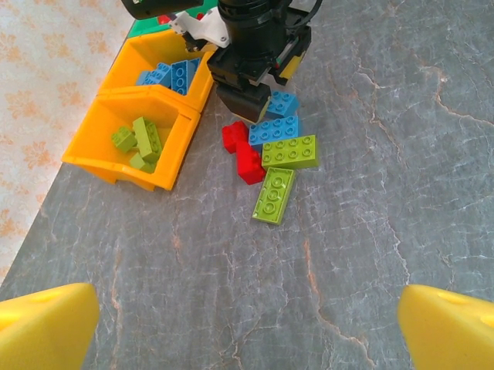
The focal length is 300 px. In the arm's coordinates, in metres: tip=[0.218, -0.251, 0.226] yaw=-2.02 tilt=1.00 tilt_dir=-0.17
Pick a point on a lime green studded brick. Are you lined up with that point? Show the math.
Lime green studded brick: at (279, 181)
Spot straight below the gripper: (348, 329)
Error right in the picture ≈ -0.051 m
Error up in the picture ≈ 0.157 m
Picture right, in the arm's axes = (cos(yaw), sin(yaw)) = (cos(-2.02), sin(-2.02)) = (-0.434, -0.901)
Picture up, in the arm's axes = (-sin(yaw), cos(yaw)) = (0.901, -0.434)
Move = error right · picture right + error up · picture up = -0.051 · (-0.434, -0.901) + 0.157 · (0.901, -0.434) = (0.164, -0.022) m
Target = tip + move = (0.218, -0.251) + (0.164, -0.022) = (0.382, -0.273) m
Length of the move = √(0.164² + (-0.022)²) = 0.165 m
Lined up (within 0.02 m)? 0.165 ≥ 0.02, so no
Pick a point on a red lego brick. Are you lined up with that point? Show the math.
Red lego brick: at (251, 171)
Spot straight below the gripper: (348, 329)
Error right in the picture ≈ -0.079 m
Error up in the picture ≈ 0.168 m
Picture right, in the arm's axes = (cos(yaw), sin(yaw)) = (cos(-2.02), sin(-2.02)) = (-0.434, -0.901)
Picture up, in the arm's axes = (-sin(yaw), cos(yaw)) = (0.901, -0.434)
Move = error right · picture right + error up · picture up = -0.079 · (-0.434, -0.901) + 0.168 · (0.901, -0.434) = (0.186, -0.002) m
Target = tip + move = (0.218, -0.251) + (0.186, -0.002) = (0.404, -0.253) m
Length of the move = √(0.186² + (-0.002)²) = 0.186 m
Lined up (within 0.02 m)? 0.186 ≥ 0.02, so no
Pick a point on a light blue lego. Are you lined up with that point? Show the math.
Light blue lego: at (282, 129)
Spot straight below the gripper: (348, 329)
Error right in the picture ≈ -0.040 m
Error up in the picture ≈ 0.223 m
Picture right, in the arm's axes = (cos(yaw), sin(yaw)) = (cos(-2.02), sin(-2.02)) = (-0.434, -0.901)
Picture up, in the arm's axes = (-sin(yaw), cos(yaw)) = (0.901, -0.434)
Move = error right · picture right + error up · picture up = -0.040 · (-0.434, -0.901) + 0.223 · (0.901, -0.434) = (0.218, -0.061) m
Target = tip + move = (0.218, -0.251) + (0.218, -0.061) = (0.436, -0.312) m
Length of the move = √(0.218² + (-0.061)²) = 0.226 m
Lined up (within 0.02 m)? 0.226 ≥ 0.02, so no
